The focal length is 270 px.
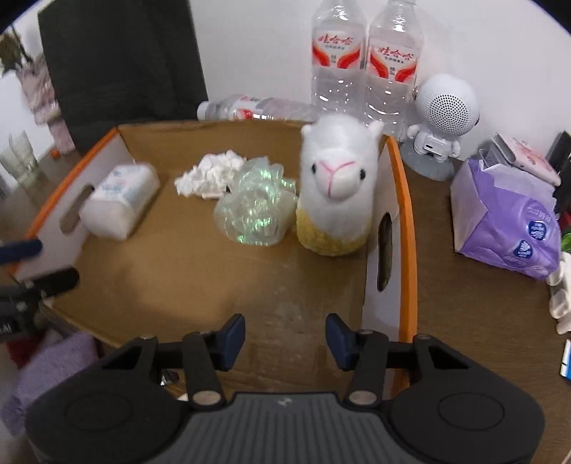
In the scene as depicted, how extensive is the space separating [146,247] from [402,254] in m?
0.22

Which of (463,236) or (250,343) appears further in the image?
(463,236)

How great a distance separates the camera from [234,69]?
1.016 ft

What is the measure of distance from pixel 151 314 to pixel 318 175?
0.17m

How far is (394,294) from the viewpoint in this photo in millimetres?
145

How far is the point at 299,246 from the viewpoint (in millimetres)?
229

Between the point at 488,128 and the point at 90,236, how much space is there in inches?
20.88

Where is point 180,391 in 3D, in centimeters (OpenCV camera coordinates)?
(-7.4, 9.5, 15.8)

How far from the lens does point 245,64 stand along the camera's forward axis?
0.30 meters

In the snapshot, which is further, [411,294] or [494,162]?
[494,162]

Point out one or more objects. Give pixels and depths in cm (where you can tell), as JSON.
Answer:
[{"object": "crumpled clear plastic wrapper", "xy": [257, 214]}, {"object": "crumpled white tissue", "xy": [210, 173], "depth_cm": 24.7}, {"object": "open cardboard box", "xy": [403, 214], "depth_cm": 16.2}, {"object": "white robot speaker", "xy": [442, 117], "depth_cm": 22.6}]

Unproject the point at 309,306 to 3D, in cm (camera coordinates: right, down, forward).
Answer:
(1.8, 3.8, 19.9)

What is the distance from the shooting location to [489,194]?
184 mm

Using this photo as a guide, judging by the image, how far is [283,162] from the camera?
0.26 metres

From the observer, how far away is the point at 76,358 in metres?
0.15

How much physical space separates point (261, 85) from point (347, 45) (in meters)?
0.16

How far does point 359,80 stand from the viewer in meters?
0.24

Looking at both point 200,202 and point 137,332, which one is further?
point 200,202
